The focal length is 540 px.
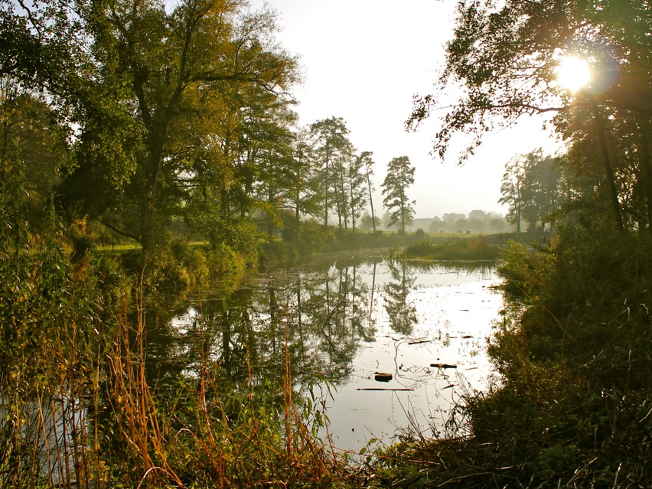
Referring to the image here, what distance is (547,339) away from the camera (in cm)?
859

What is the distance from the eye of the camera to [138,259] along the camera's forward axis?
2044 centimetres

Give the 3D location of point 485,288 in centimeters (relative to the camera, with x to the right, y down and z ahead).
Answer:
(617, 167, 2033)

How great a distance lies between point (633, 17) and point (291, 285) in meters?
14.1

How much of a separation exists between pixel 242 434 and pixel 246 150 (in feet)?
92.9

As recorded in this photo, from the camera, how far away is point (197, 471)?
4547mm

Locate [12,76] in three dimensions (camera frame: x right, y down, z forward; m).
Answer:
(-6.34, -3.42, 11.23)

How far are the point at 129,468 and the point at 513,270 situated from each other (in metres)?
17.1

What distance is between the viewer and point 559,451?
13.1 ft

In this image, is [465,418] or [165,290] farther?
[165,290]

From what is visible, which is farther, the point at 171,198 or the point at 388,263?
the point at 388,263

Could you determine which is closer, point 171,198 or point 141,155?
point 141,155

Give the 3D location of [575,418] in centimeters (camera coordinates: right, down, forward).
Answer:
(224, 155, 471)

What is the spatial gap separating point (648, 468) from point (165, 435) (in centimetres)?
399

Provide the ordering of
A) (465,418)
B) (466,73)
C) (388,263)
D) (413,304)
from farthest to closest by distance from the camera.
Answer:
(388,263), (413,304), (466,73), (465,418)

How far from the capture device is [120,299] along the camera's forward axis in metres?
4.60

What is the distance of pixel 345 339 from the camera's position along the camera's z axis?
37.8 feet

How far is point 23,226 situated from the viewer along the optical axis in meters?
4.91

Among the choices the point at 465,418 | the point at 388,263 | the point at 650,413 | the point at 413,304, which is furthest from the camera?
the point at 388,263

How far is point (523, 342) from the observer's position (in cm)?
909

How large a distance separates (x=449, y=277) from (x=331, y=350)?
15383 millimetres

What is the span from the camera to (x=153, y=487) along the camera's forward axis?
4136 millimetres

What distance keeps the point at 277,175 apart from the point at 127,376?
1198 inches
